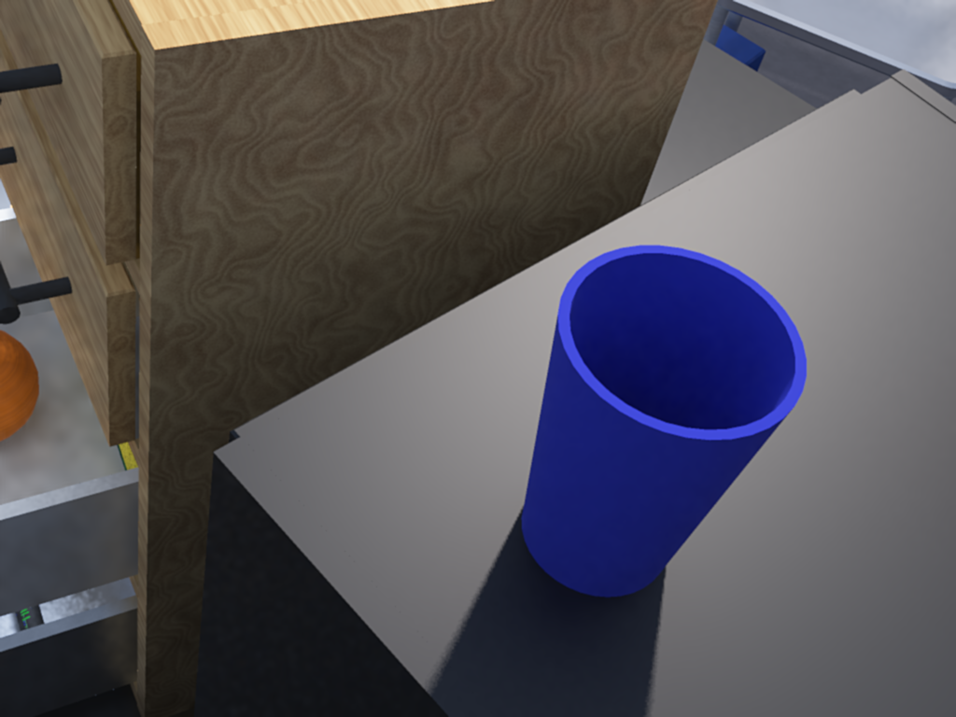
Please estimate how far point (658, 185) lies from the cup at (670, 370).

Close to 84.5 centimeters.

How far from the camera would you say point (658, 185) is?

Around 122.5 centimeters.

Depth order question: does the cup at (670, 370) come after point (230, 175) going away from the camera?

no

Which would the camera see as farther away: point (622, 551) or point (949, 222)?

I think point (949, 222).

quick q: point (780, 513) under 20 centimeters from the cam?

no

what's the real distance point (124, 586) to point (949, 222)

I get 54.2 centimeters.

Is point (712, 616) in front of point (124, 586), as seen from the camera?

yes

